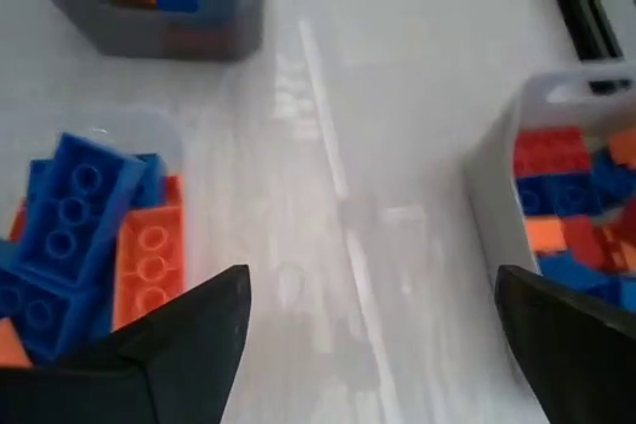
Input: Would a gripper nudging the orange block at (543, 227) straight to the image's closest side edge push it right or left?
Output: Right
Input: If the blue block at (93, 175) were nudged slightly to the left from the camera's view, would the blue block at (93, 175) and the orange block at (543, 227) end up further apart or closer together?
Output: Further apart
